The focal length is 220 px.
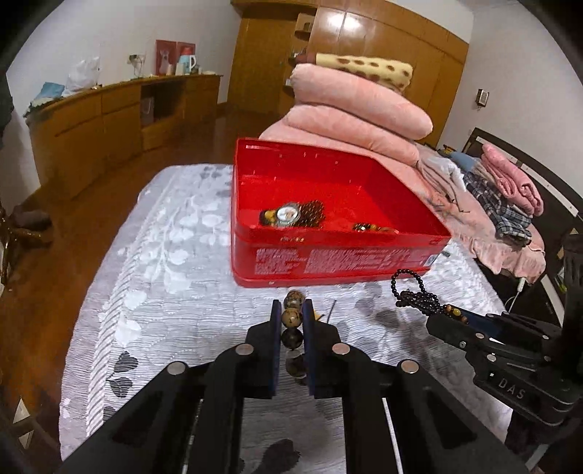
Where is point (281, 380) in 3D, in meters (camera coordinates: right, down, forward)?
(-0.007, 0.096, 0.143)

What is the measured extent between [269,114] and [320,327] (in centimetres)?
385.6

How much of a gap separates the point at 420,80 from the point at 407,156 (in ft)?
9.04

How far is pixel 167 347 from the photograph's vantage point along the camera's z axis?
0.454 ft

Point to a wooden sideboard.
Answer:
(109,124)

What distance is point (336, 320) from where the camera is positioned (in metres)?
0.19

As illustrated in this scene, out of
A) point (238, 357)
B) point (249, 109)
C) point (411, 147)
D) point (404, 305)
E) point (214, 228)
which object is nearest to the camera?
point (238, 357)

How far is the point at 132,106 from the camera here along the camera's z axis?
103.5 cm

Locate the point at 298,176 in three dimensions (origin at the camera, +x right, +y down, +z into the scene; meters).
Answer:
(0.012, -0.125, 0.376)

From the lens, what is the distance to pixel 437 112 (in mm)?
2397

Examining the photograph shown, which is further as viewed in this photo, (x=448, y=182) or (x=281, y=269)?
(x=448, y=182)

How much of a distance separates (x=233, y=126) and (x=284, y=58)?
1.66m

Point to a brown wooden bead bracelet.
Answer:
[292, 317]

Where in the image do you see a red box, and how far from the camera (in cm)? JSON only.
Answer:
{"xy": [339, 261], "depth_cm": 19.6}

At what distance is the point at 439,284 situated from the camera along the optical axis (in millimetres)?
255

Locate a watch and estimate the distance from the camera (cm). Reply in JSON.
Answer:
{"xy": [287, 214], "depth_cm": 26.1}

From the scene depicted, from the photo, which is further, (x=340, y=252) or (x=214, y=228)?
(x=214, y=228)

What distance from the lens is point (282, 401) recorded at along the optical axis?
130 millimetres

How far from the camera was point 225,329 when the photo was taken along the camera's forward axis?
6.45 inches

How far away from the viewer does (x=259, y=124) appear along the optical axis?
8.524 feet

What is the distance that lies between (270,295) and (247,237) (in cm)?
6.4
